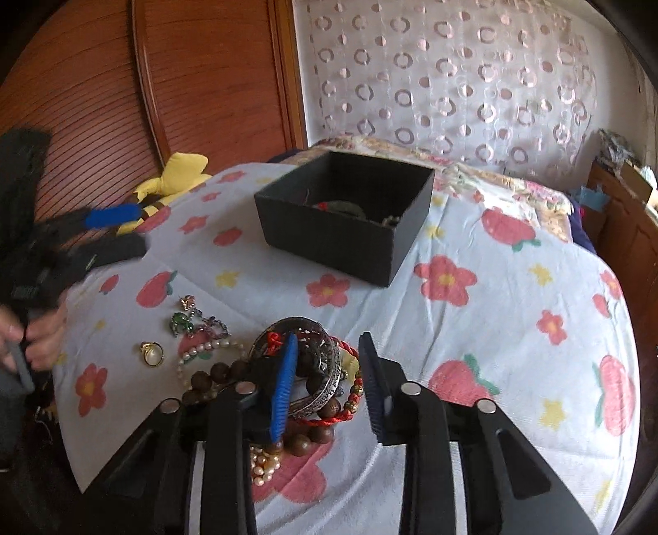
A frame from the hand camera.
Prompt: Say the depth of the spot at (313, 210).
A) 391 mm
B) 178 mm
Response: B)

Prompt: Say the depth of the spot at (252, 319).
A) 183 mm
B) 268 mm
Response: A)

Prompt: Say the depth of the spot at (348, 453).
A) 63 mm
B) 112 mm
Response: B)

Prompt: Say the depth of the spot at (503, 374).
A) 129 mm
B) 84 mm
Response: A)

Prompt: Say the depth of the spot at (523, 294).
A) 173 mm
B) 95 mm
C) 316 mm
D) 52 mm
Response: A)

